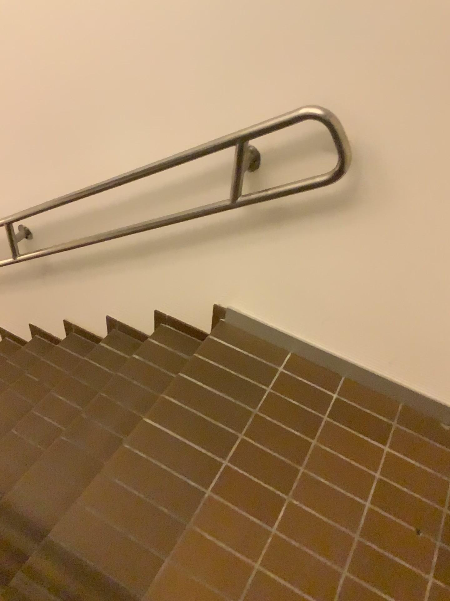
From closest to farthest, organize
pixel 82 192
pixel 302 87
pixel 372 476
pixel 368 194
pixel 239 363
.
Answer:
pixel 302 87 < pixel 368 194 < pixel 372 476 < pixel 239 363 < pixel 82 192

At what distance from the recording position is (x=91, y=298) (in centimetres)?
231

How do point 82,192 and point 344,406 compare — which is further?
point 82,192

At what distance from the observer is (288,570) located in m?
1.29

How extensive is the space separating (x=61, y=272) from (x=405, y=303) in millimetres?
1563

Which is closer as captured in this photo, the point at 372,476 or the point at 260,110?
the point at 260,110

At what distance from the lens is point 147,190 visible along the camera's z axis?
68.3 inches

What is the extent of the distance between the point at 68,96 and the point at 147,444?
3.82ft

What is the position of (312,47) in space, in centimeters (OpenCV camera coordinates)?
(21, -60, 120)

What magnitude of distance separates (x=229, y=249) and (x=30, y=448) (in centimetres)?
108

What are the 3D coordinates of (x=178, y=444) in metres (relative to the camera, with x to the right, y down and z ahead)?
(-0.14, 0.46, 1.52)

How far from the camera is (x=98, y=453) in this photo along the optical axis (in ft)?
5.46

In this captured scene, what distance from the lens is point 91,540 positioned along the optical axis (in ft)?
4.23

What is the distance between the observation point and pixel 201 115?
4.77ft

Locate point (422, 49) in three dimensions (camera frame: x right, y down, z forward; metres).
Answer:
(0.43, -0.53, 1.08)

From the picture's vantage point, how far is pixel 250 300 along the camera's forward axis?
5.90ft

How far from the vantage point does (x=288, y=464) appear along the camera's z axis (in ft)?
4.92

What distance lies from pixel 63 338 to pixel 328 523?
1694mm

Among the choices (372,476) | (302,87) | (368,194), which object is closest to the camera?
(302,87)

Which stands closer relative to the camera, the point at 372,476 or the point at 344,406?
the point at 372,476

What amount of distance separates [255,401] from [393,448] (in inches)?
18.2

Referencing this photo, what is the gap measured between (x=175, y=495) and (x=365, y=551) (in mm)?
537

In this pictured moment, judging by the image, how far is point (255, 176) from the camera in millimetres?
1492
